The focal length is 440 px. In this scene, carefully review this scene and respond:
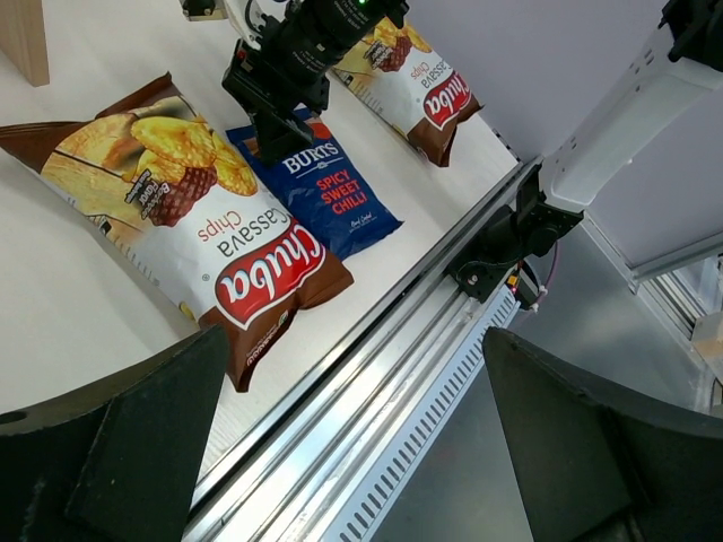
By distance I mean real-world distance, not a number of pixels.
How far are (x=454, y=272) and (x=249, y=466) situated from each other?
1.143 feet

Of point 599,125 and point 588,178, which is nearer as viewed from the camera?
point 599,125

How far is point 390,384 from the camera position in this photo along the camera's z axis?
47.9 cm

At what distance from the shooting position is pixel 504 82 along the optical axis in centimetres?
81.2

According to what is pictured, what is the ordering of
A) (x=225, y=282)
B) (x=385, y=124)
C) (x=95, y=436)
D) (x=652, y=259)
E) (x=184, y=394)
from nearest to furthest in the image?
(x=95, y=436)
(x=184, y=394)
(x=225, y=282)
(x=385, y=124)
(x=652, y=259)

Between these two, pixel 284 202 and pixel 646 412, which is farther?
pixel 284 202

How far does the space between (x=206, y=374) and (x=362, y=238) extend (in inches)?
15.70

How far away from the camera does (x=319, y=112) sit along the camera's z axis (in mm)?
439

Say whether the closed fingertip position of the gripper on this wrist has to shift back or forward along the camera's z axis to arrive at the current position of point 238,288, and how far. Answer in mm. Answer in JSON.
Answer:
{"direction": "forward", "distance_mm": 213}

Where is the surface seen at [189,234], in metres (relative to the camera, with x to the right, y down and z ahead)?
(-0.138, -0.032, 0.348)

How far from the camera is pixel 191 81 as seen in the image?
19.89 inches

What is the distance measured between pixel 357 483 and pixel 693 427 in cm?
40.1

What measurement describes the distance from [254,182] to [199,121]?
0.246ft

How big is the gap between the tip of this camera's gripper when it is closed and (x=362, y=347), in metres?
0.338

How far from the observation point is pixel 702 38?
335mm

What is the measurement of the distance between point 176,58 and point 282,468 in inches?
18.32

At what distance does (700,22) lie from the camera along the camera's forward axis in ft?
1.091

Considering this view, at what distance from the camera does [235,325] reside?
1.170 ft

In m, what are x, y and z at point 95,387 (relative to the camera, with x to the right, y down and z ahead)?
(-0.054, 0.023, 0.088)

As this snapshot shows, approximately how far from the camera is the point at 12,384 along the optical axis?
0.321 m

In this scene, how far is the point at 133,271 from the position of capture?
0.393 meters

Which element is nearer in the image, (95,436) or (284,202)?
(95,436)

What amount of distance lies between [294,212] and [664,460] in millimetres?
452

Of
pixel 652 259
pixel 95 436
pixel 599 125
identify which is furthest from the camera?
pixel 652 259

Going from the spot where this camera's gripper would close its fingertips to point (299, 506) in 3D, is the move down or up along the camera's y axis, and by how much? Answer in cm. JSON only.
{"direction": "down", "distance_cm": 18.5}

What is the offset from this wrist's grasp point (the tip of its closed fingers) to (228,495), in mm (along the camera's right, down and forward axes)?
(-109, 163, 212)

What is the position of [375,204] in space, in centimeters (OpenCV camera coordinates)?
(1.5, -8.6, 54.3)
